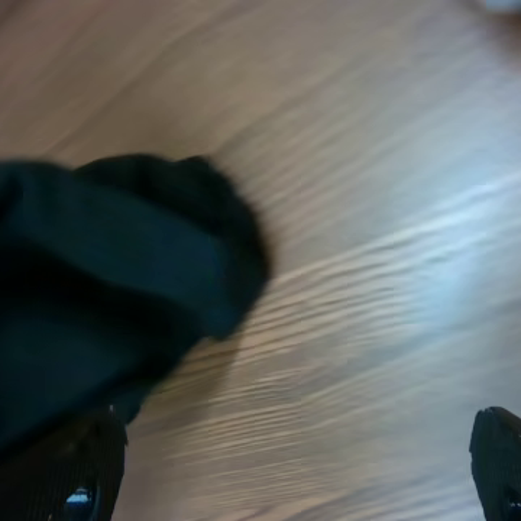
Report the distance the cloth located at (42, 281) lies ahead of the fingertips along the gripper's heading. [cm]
19.8 centimetres

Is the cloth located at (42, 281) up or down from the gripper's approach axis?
Down

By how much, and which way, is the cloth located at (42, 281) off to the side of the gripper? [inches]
Left 6.6 inches

